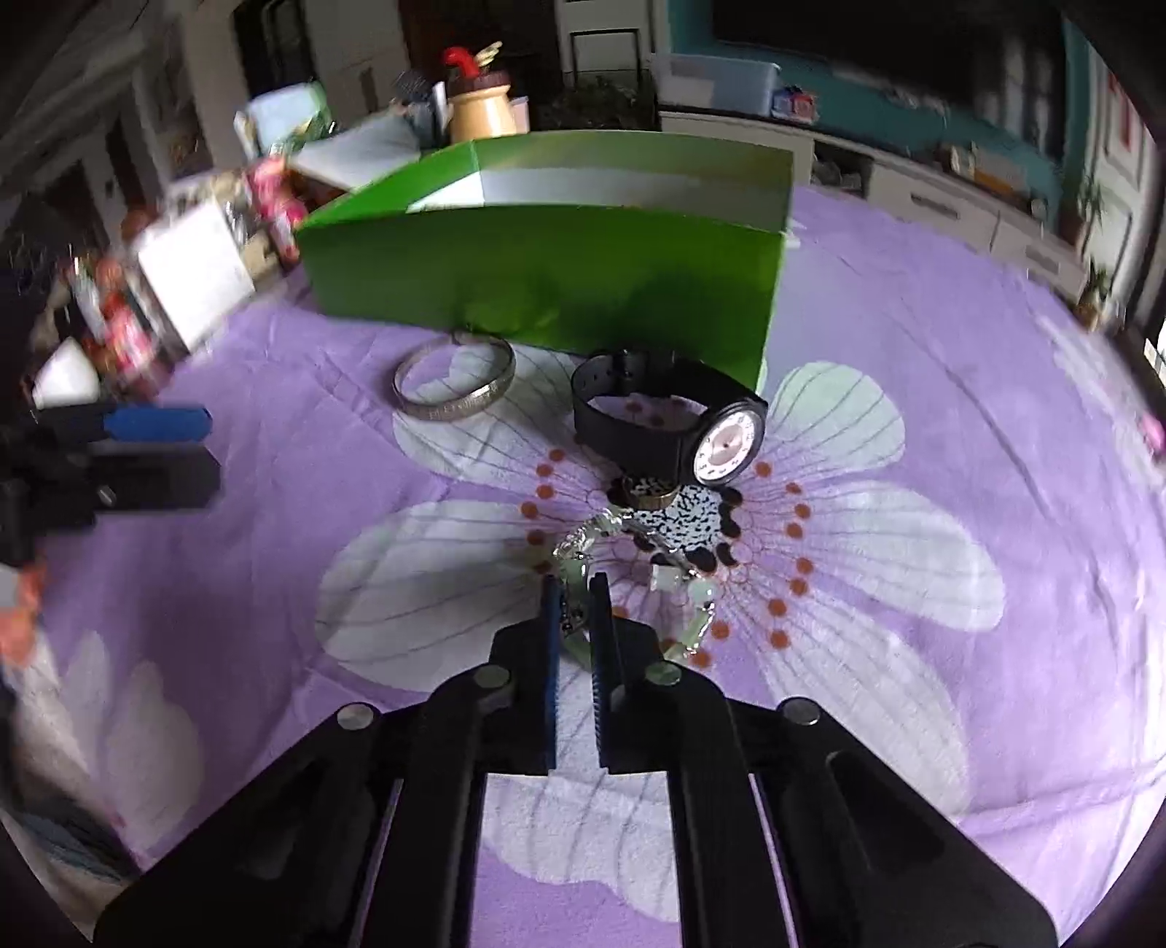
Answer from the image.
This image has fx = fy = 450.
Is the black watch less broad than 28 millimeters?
No.

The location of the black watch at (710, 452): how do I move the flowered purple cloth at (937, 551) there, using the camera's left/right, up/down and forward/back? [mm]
left by 90, up by 35 and forward by 14

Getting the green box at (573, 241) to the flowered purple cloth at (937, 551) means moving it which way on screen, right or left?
right

